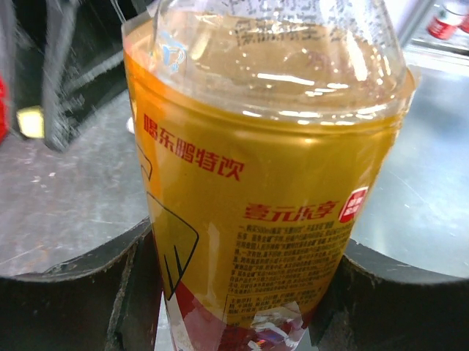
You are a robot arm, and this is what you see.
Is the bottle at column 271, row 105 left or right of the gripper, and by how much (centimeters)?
0.8 cm right
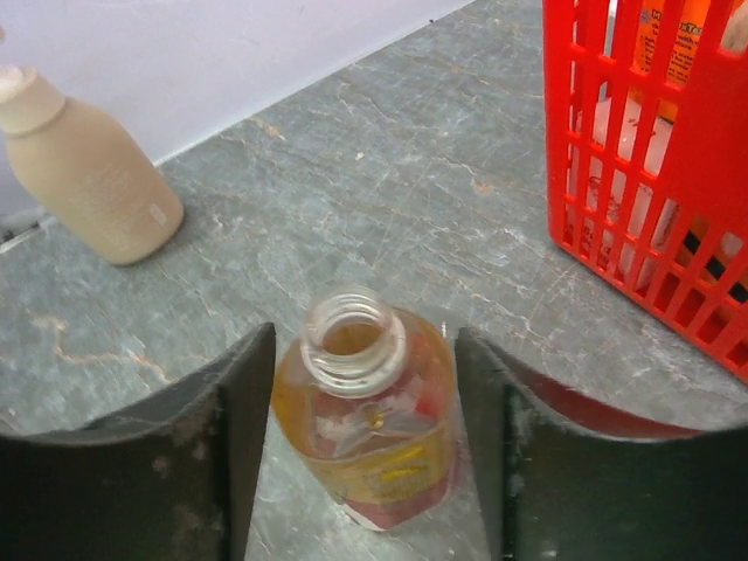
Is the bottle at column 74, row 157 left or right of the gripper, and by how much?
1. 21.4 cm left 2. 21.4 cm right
1.
